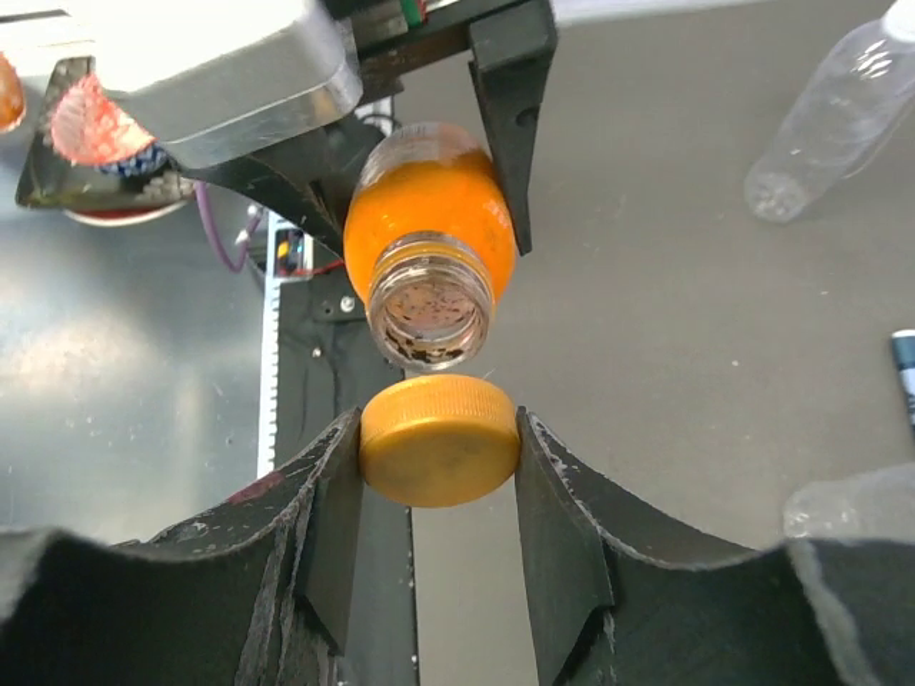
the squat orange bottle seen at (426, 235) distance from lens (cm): 17.5
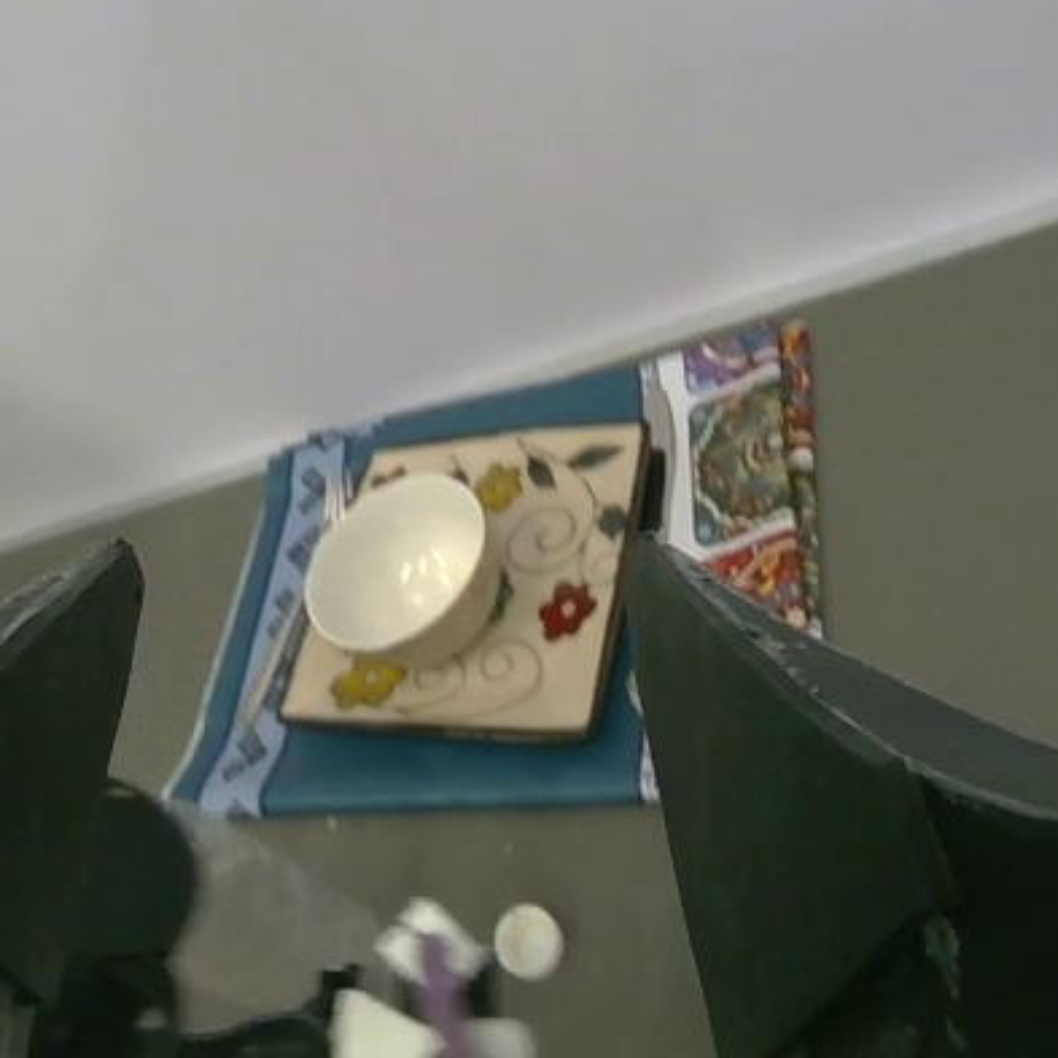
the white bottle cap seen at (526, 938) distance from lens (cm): 49.4
